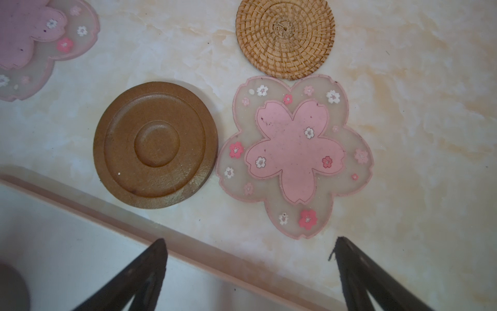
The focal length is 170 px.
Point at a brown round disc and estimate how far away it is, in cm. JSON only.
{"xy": [156, 146], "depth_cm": 16.4}
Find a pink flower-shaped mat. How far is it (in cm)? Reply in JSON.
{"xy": [294, 153], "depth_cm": 17.4}
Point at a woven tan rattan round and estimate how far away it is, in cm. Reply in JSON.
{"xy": [285, 38], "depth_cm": 18.8}
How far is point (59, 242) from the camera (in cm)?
15.0
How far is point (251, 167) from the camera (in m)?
0.17
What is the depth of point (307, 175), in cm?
17.2
